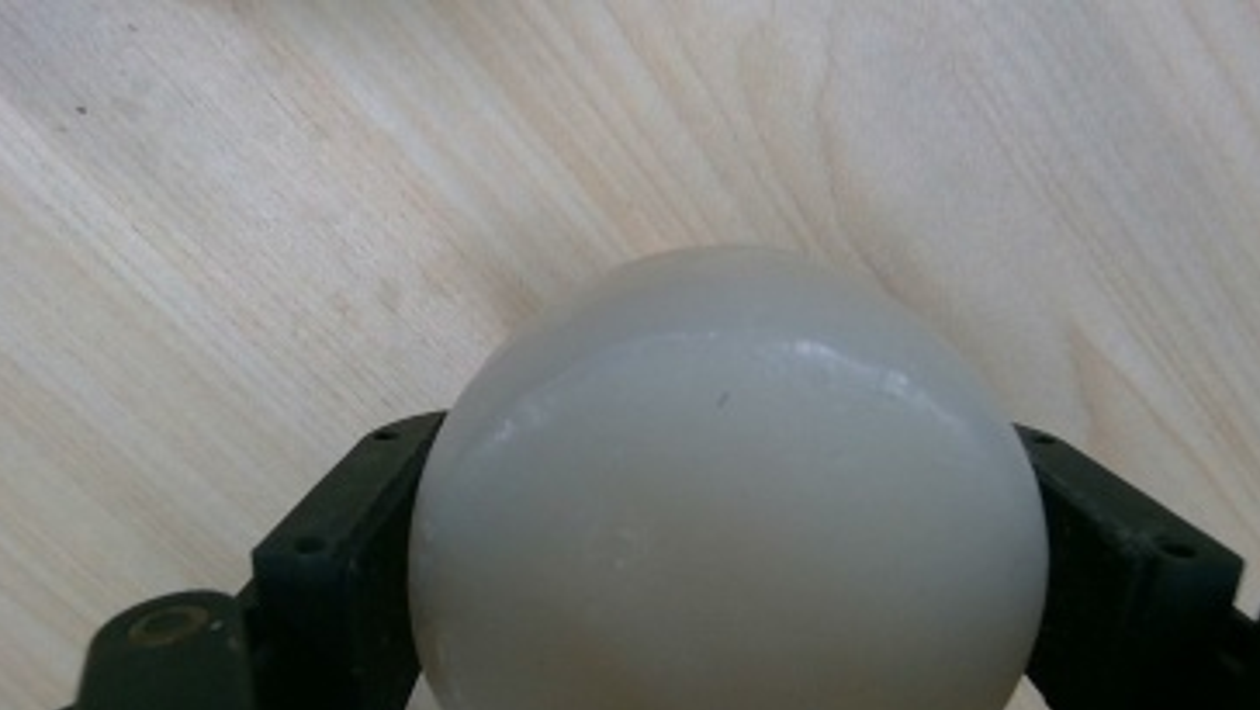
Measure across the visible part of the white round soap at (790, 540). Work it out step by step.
True size ≈ 6.3 cm
Opposite edges: (413, 540), (1043, 540)
Size in pixels = 1043 − 413 = 630 px
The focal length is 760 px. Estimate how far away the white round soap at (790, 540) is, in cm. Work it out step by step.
Depth = focal length × true size ÷ size in pixels = 760 × 6.3 ÷ 630 = 7.6 cm
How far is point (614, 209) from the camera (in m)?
0.130
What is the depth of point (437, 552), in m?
0.074
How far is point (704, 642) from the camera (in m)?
0.073
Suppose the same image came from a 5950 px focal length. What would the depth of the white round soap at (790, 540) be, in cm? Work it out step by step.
Depth = focal length × true size ÷ size in pixels = 5950 × 6.3 ÷ 630 = 59.5 cm
